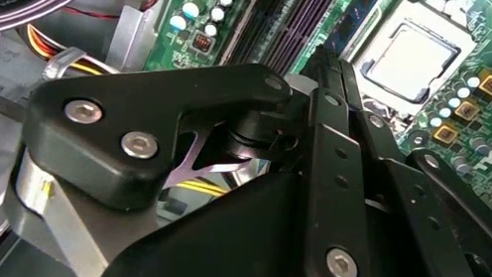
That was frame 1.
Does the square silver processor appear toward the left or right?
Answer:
right
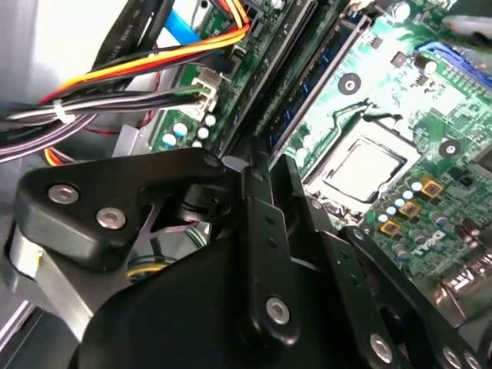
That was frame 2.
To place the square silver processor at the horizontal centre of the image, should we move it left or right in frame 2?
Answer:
left
